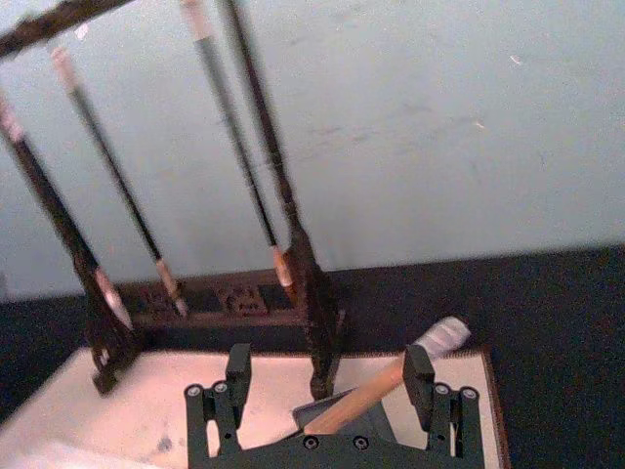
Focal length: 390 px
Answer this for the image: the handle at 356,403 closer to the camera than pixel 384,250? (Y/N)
Y

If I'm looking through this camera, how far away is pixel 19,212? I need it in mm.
639 mm

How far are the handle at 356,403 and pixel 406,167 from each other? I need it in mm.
277 mm

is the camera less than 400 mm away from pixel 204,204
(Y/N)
N

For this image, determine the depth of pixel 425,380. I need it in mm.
146 mm

